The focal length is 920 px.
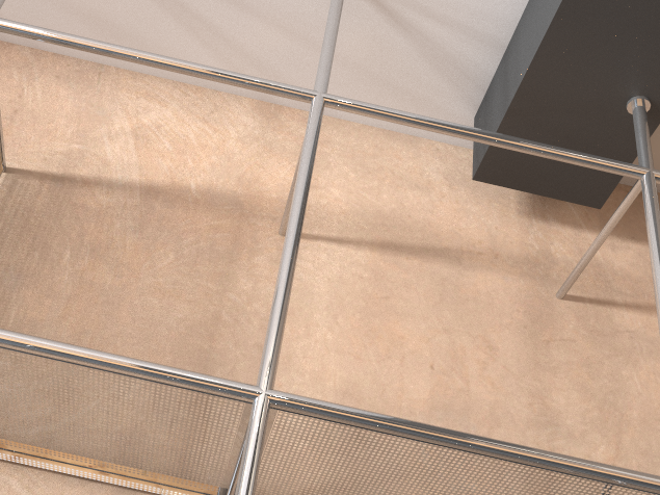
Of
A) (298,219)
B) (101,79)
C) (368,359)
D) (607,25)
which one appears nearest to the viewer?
(298,219)

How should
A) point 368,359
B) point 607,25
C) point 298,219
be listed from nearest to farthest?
point 298,219
point 607,25
point 368,359

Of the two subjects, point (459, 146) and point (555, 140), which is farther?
point (459, 146)

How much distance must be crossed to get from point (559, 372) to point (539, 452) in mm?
577

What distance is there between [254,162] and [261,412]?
0.86m

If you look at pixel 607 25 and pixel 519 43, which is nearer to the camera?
pixel 607 25

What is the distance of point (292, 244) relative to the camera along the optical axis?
1318 millimetres

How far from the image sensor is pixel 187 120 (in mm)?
1950

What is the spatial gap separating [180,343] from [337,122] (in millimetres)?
677

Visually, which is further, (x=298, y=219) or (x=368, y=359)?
(x=368, y=359)

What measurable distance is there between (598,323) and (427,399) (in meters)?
0.42

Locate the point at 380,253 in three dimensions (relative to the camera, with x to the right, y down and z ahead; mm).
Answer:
(100, 12, 1838)

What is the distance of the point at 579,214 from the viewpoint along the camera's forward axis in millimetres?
2018

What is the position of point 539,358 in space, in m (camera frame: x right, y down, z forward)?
(0.39, 0.21, 1.76)

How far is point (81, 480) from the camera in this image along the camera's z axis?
1.42 m

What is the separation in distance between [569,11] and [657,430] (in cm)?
76

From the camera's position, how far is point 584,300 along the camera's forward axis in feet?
6.15

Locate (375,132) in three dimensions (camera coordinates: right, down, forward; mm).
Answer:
(99, -252, 2044)

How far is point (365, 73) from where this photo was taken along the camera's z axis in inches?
76.5

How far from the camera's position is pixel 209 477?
140 centimetres

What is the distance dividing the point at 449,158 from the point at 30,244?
91cm

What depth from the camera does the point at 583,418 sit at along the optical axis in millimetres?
1701

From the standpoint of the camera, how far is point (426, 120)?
1.54 meters
